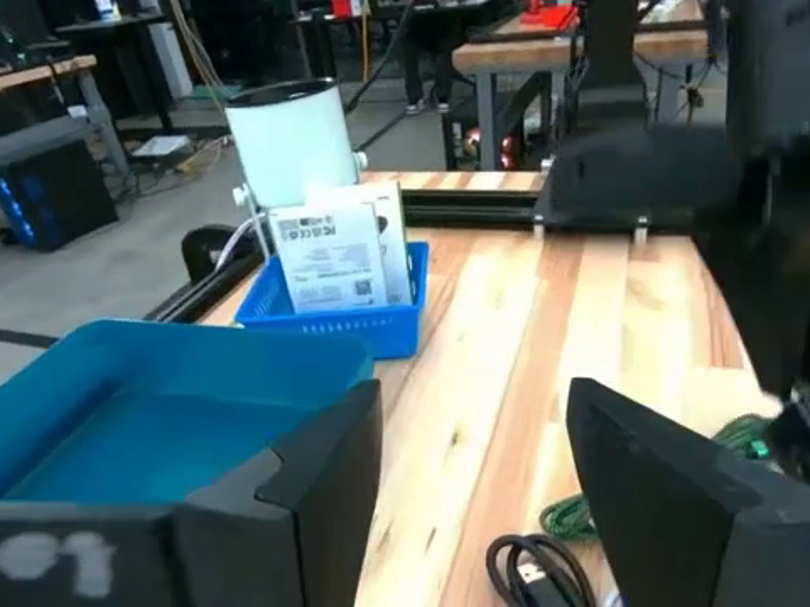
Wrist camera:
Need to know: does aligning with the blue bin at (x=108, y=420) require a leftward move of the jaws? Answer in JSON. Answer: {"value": true}
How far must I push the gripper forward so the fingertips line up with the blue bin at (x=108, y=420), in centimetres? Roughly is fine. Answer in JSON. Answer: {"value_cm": 28}
